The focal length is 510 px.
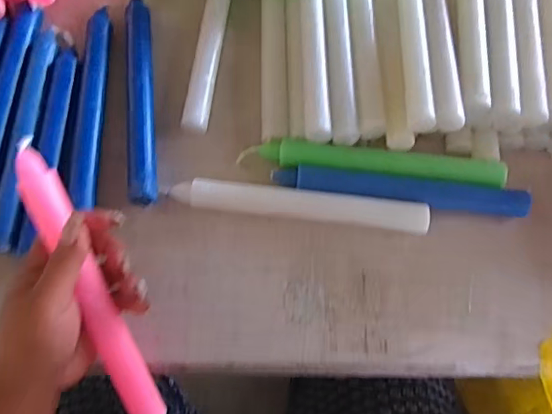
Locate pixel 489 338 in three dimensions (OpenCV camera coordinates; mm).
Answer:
(163, 100, 389)

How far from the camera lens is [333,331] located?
0.388 metres

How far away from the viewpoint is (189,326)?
0.387 metres

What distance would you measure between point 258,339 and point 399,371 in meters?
0.109

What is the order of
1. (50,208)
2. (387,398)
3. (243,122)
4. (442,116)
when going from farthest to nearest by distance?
(387,398)
(243,122)
(442,116)
(50,208)

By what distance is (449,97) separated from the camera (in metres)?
0.405

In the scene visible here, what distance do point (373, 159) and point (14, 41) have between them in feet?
1.084

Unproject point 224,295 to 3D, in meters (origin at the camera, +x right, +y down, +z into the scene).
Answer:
(-0.040, 0.069, 0.396)

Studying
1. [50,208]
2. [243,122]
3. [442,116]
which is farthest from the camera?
[243,122]

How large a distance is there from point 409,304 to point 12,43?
1.328ft

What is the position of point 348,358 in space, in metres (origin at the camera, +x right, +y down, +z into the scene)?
(0.055, 0.114, 0.384)

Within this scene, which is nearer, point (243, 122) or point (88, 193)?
point (88, 193)

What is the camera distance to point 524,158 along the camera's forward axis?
1.475ft

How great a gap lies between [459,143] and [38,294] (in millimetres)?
345

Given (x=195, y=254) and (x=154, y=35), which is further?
(x=154, y=35)

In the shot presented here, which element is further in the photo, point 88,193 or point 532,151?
point 532,151

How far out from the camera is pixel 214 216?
1.340ft

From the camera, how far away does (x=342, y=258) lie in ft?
1.320

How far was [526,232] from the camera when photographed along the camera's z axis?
42.2 centimetres

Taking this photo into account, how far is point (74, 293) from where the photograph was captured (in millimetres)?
329

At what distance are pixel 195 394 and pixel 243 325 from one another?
717mm

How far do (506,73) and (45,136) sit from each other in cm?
38.0

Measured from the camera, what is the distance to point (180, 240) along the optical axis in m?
0.406
